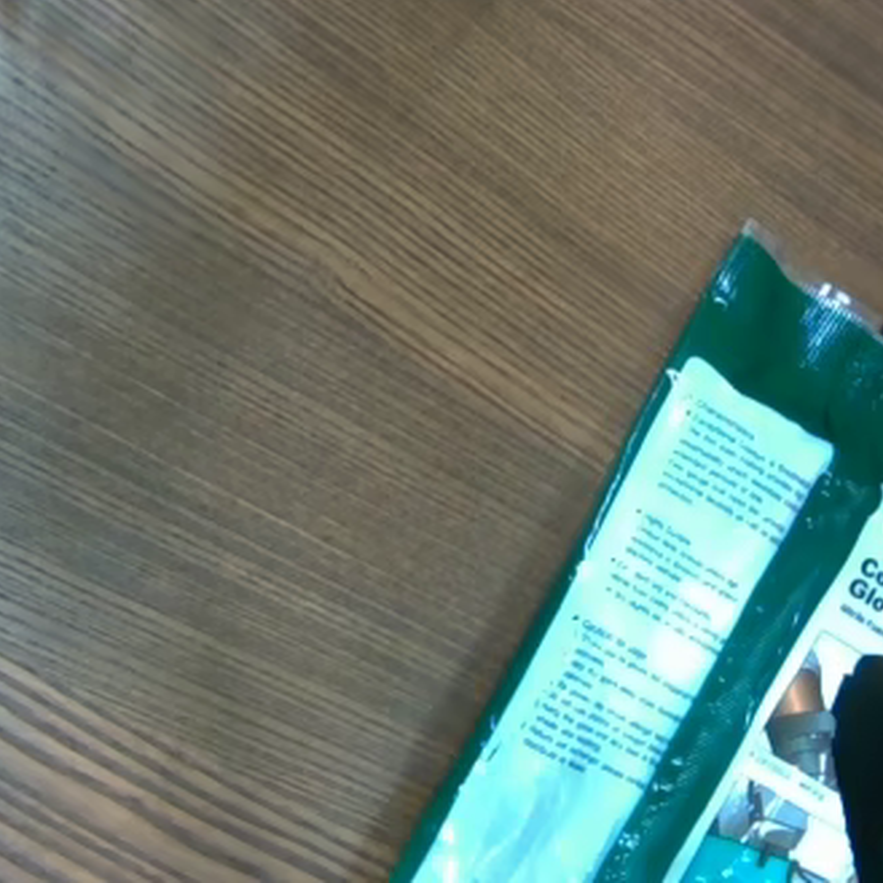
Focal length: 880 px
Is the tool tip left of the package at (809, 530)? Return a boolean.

true

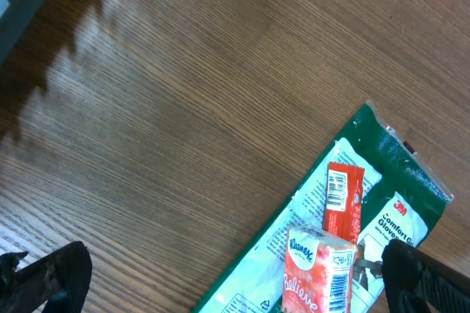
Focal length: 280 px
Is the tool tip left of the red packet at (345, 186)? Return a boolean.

true

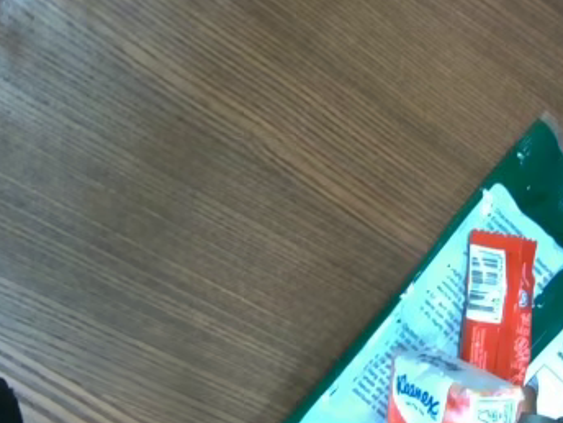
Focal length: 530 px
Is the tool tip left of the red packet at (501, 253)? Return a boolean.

true

